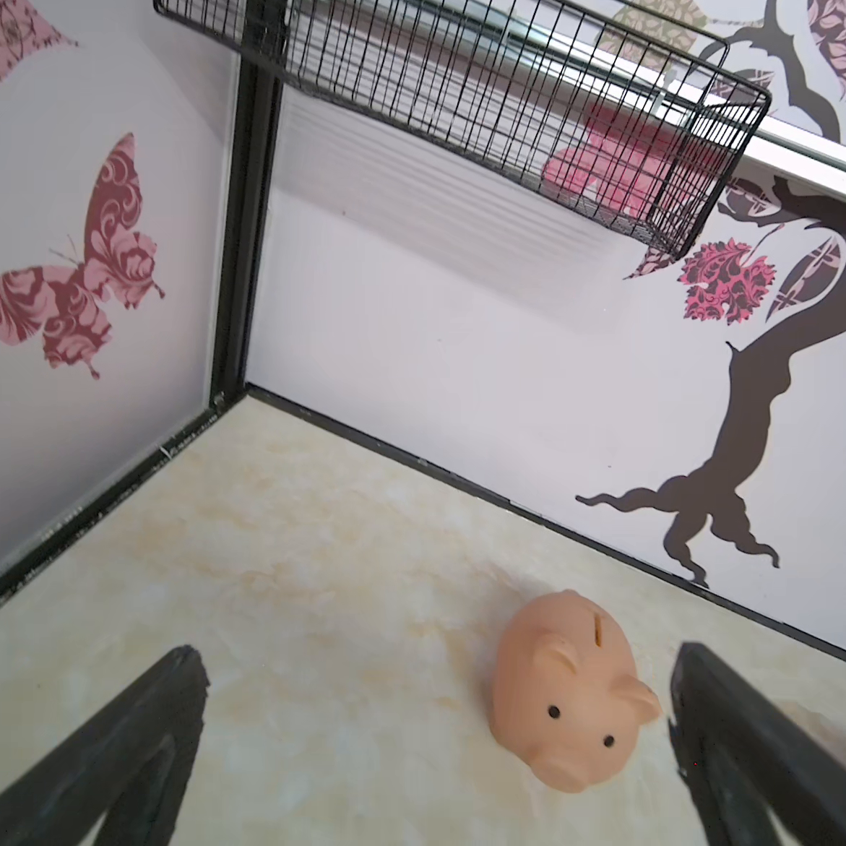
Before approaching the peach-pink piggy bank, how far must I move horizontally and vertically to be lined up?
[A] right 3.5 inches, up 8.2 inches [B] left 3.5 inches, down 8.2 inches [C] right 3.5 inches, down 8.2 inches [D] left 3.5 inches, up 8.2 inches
[C]
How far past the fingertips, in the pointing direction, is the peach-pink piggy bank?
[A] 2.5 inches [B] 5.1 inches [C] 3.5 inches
[B]
